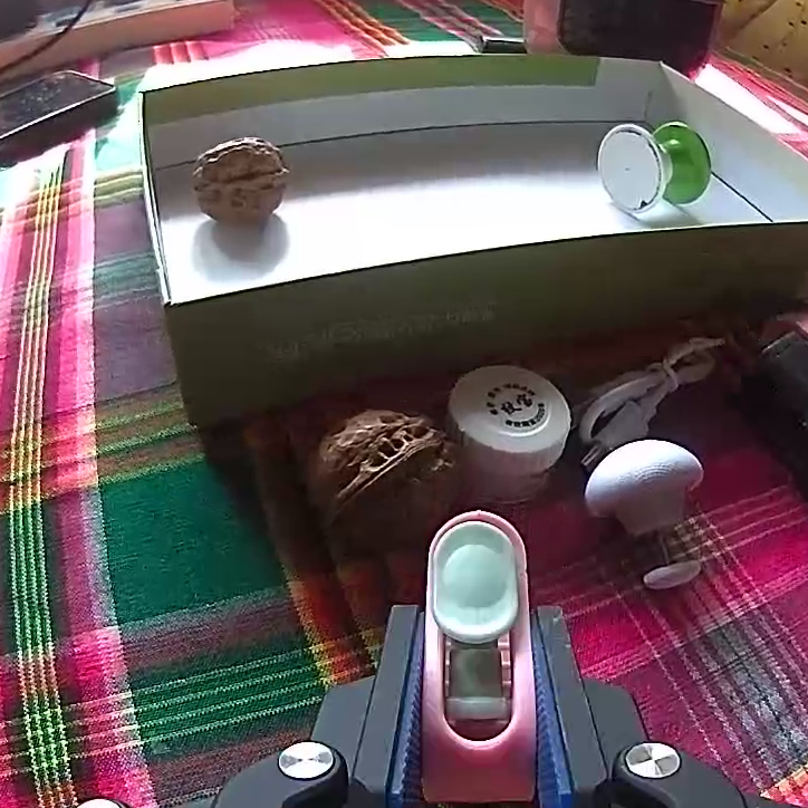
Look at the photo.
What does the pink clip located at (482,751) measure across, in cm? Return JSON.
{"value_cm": 1.7}
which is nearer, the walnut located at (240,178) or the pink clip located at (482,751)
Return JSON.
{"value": "pink clip"}
